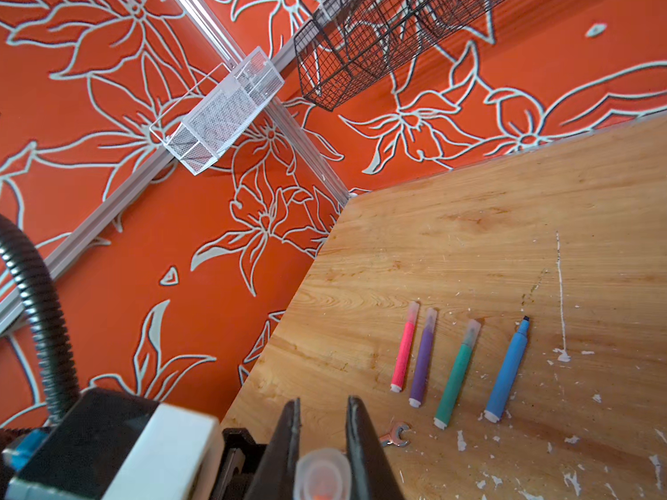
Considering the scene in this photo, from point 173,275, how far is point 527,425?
63.9 cm

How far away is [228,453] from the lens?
163mm

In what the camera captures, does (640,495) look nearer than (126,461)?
No

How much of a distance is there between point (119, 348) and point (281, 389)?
32.0 centimetres

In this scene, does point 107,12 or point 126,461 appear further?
point 107,12

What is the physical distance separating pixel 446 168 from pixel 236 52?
1.878ft

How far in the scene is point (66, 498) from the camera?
0.075 metres

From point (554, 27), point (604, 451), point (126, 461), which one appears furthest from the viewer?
point (554, 27)

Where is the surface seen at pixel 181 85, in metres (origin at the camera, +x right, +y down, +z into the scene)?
(-0.345, -0.351, 0.659)

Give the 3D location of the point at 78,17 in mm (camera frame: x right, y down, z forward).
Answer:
(-485, -414, 542)

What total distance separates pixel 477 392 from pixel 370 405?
150mm

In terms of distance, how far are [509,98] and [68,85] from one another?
0.806 meters

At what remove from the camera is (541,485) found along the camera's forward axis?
0.918 feet

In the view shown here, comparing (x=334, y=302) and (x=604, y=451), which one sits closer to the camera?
(x=604, y=451)

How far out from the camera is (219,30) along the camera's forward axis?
27.19 inches

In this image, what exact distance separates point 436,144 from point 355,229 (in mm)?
267

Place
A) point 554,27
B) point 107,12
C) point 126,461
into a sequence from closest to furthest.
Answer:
point 126,461 < point 554,27 < point 107,12

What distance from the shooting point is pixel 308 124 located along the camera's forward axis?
810mm

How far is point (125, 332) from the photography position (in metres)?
0.570

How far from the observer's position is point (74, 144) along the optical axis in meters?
0.531

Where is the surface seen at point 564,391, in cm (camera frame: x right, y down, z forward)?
(23.3, 13.3, 31.0)

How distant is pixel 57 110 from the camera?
0.518 m

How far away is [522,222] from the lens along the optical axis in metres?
0.466
